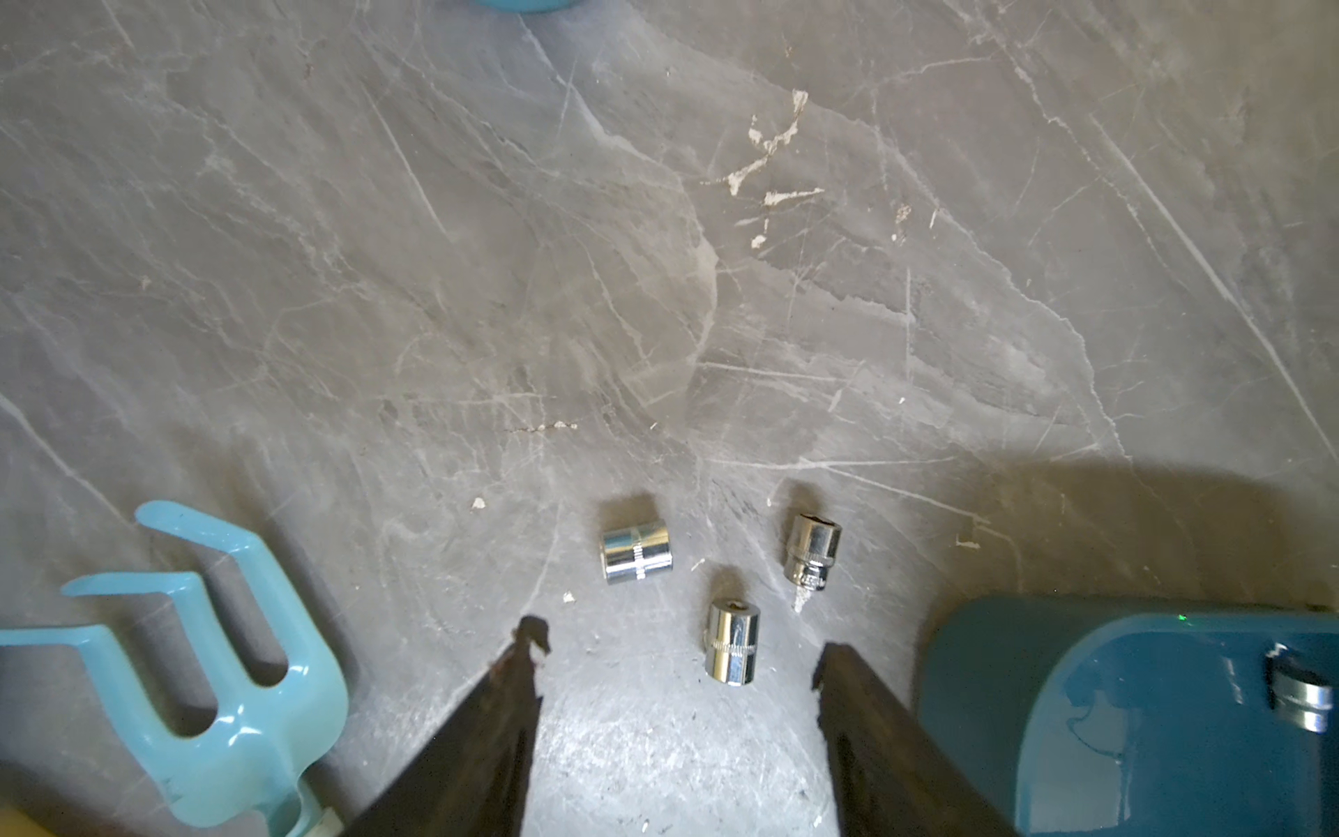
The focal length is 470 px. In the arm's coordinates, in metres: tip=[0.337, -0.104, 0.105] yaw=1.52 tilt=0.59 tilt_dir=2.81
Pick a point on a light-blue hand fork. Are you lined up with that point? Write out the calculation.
Light-blue hand fork: at (230, 771)
Spot straight below the gripper: (632, 572)
Error right in the picture ≈ -0.135 m
Error up in the picture ≈ -0.059 m
Picture right, in the arm's axes = (cos(yaw), sin(yaw)) = (cos(1.52), sin(1.52)) = (0.051, 0.999)
Picture up, in the arm's axes = (-sin(yaw), cos(yaw)) = (-0.999, 0.051)
Move = error right * picture right + error up * picture up = -0.135 * (0.051, 0.999) + (-0.059) * (-0.999, 0.051) = (0.052, -0.138) m
Target = tip + move = (0.337, -0.104) + (0.052, -0.138) = (0.389, -0.242) m
Length of the move = sqrt(0.052^2 + (-0.138)^2) = 0.147 m
Lined up (within 0.02 m)? 0.147 >= 0.02, so no
